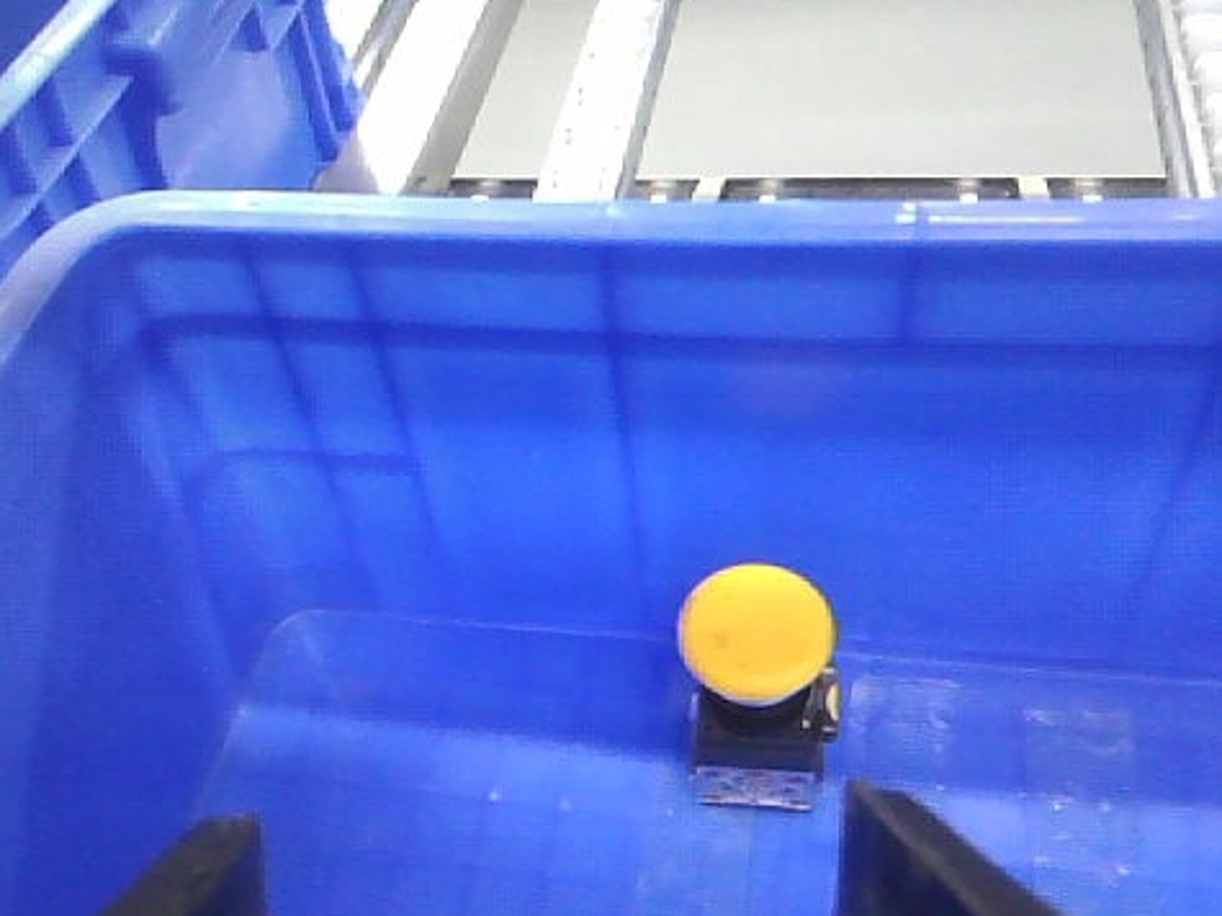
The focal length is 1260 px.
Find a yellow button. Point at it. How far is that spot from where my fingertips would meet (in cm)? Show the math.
Where the fingertips would meet: at (549, 894), depth ≈ 11.7 cm
Yellow button: at (757, 629), depth ≈ 30.4 cm
Ahead = object depth - fingertip depth = 30.4 - 11.7 = 18.7 cm
Right of the fingertips ≈ 5.1 cm
Down from the fingertips ≈ -1.3 cm
Straight-line distance = sqrt(ahead^2 + right^2 + down^2) = sqrt(18.7^2 + 5.1^2 + (-1.3)^2) = 19.4 cm
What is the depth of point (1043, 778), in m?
0.35
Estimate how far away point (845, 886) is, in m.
0.11
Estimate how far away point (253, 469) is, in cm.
37.0
